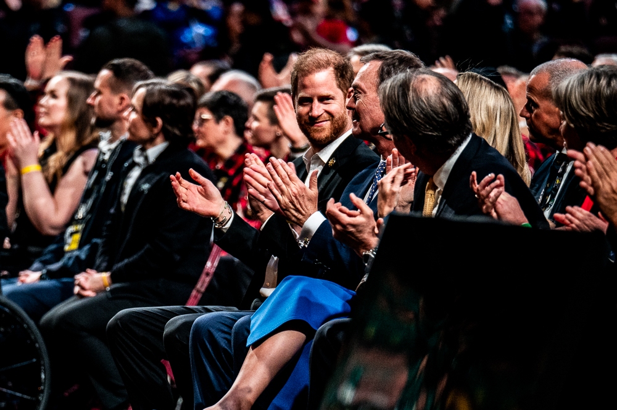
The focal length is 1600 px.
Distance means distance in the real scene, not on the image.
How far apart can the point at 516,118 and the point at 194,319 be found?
5.01 feet

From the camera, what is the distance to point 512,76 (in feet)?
34.0

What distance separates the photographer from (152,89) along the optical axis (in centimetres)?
866

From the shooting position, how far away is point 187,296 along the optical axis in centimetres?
785

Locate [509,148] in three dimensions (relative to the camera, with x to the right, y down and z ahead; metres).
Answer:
(0.79, -0.22, 6.30)

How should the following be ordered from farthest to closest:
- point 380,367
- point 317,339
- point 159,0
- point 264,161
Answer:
point 159,0, point 264,161, point 317,339, point 380,367

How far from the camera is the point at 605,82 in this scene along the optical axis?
5238 millimetres

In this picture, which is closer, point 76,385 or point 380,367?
point 380,367

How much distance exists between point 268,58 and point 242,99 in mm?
2236

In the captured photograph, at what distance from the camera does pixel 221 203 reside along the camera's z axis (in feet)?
20.8

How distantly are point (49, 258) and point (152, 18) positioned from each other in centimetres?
718

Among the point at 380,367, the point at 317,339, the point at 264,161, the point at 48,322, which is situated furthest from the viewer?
the point at 264,161

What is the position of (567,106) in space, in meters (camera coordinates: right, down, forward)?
(0.87, -0.33, 5.37)

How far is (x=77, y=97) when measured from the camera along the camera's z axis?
10.3m

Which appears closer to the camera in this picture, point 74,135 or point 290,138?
point 290,138

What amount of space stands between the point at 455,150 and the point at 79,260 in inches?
168

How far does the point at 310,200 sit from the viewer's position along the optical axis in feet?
18.9

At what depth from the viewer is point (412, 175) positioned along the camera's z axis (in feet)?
18.6

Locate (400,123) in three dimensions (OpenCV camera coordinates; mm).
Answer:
(297, -262, 5133)

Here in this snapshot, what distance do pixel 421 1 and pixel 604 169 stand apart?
8596 millimetres

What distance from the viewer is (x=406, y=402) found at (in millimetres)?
4191

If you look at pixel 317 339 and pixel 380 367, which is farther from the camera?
pixel 317 339

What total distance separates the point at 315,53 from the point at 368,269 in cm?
195
